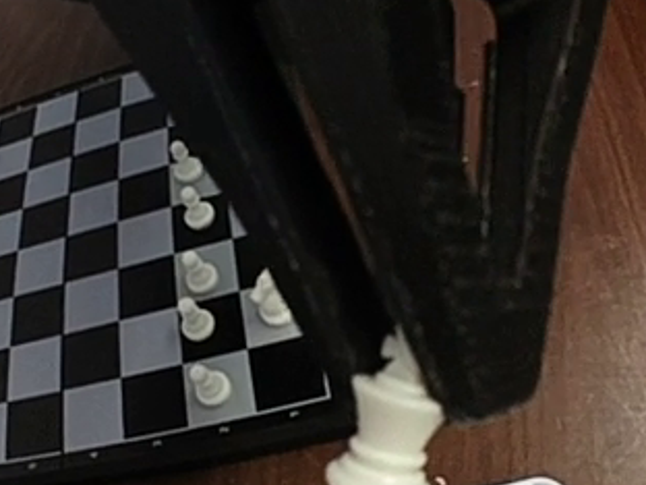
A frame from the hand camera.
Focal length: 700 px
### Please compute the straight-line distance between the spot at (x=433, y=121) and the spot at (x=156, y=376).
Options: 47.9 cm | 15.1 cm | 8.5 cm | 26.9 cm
26.9 cm

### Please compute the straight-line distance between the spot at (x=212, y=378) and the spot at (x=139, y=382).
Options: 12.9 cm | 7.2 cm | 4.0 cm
4.0 cm

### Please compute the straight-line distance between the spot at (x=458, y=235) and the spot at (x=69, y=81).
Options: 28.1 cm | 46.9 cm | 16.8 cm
46.9 cm

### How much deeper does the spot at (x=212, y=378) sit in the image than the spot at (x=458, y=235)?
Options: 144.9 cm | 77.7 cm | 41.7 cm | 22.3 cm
22.3 cm

